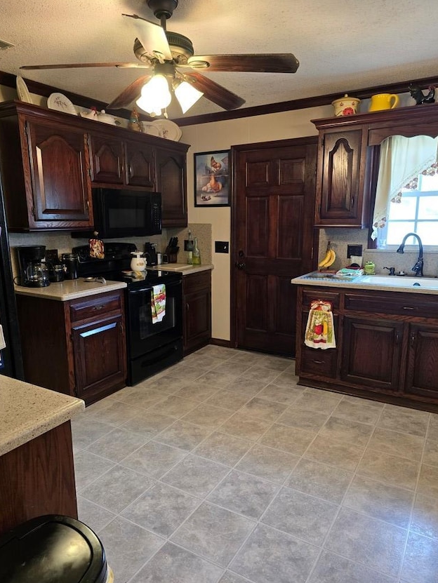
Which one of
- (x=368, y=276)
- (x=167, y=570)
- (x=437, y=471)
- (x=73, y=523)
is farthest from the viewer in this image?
(x=368, y=276)

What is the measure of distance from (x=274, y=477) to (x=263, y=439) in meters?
0.37

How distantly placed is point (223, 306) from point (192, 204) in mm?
1171

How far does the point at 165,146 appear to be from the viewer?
12.7ft

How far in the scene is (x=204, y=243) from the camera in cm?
429

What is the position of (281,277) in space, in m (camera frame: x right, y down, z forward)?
(0.63, -0.14, 3.91)

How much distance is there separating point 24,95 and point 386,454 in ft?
11.1

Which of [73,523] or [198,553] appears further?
[198,553]

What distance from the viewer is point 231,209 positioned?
4056mm

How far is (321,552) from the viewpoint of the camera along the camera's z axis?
1669 mm

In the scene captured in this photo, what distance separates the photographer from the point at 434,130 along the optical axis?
2.82m

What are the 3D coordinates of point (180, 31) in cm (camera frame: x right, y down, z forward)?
(-23, -152, 230)

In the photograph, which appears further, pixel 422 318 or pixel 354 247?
pixel 354 247

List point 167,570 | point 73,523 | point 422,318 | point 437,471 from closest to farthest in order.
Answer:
point 73,523 → point 167,570 → point 437,471 → point 422,318

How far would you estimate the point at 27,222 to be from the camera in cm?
271

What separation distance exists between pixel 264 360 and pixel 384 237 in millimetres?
1610

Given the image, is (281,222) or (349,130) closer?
(349,130)

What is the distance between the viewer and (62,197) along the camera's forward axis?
2.92 metres

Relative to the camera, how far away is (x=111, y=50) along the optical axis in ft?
8.25

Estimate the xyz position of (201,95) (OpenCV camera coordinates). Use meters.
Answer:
(-0.09, -1.04, 2.07)

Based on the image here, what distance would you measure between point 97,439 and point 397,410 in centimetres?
213

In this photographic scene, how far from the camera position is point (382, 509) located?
190cm

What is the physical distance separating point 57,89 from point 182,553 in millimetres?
3358
